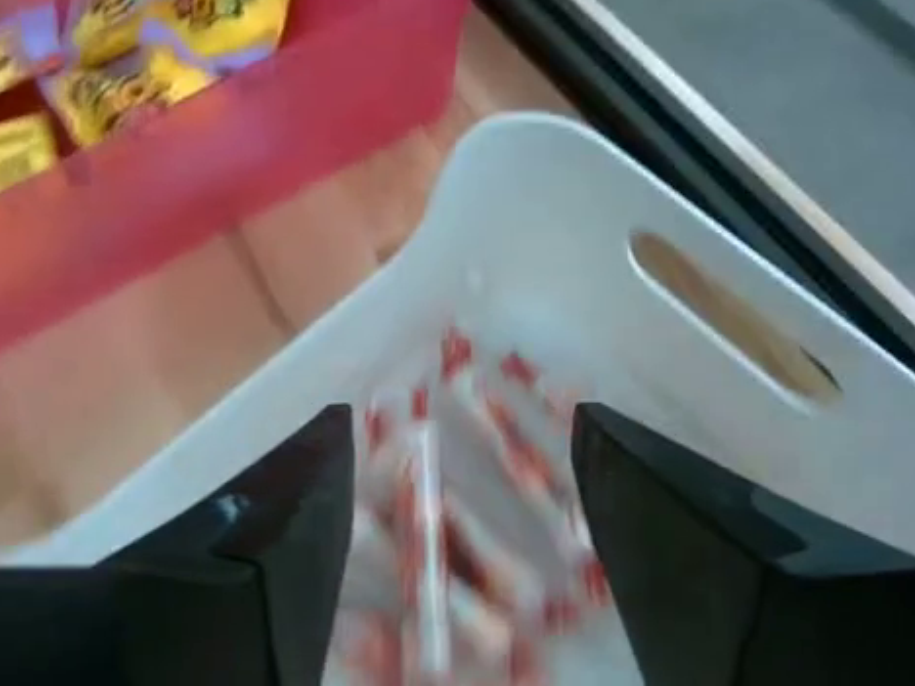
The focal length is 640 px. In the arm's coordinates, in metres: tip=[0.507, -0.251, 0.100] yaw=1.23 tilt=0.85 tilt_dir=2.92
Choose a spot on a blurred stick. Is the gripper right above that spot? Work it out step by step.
Blurred stick: pixel (427, 520)
Where the gripper would land: (497, 528)
Gap right in the picture ≈ -0.020 m
Gap up in the picture ≈ 0.002 m
Picture right, in the arm's axes = (cos(yaw), sin(yaw)) = (cos(1.23), sin(1.23)) = (0.334, 0.942)
Picture up, in the arm's axes = (-sin(yaw), cos(yaw)) = (-0.942, 0.334)
Move = gap right × picture right + gap up × picture up = -0.020 × (0.334, 0.942) + 0.002 × (-0.942, 0.334) = (-0.009, -0.018) m
Target = tip + move = (0.507, -0.251) + (-0.009, -0.018) = (0.498, -0.269) m
Distance to move = √((-0.009)² + (-0.018)²) = 0.02012 m
Lined up (within 0.02 m)? 0.02012 ≥ 0.02, so no
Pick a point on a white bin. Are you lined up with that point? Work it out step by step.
White bin: pixel (620, 354)
Where the gripper would land: (497, 528)
Gap right in the picture ≈ 0.040 m
Gap up in the picture ≈ 0.048 m
Picture right, in the arm's axes = (cos(yaw), sin(yaw)) = (cos(1.23), sin(1.23)) = (0.334, 0.942)
Picture up, in the arm's axes = (-sin(yaw), cos(yaw)) = (-0.942, 0.334)
Move = gap right × picture right + gap up × picture up = 0.040 × (0.334, 0.942) + 0.048 × (-0.942, 0.334) = (-0.032, 0.054) m
Target = tip + move = (0.507, -0.251) + (-0.032, 0.054) = (0.475, -0.197) m
Distance to move = √((-0.032)² + 0.054²) = 0.063 m
Lined up (within 0.02 m)? 0.063 ≥ 0.02, so no
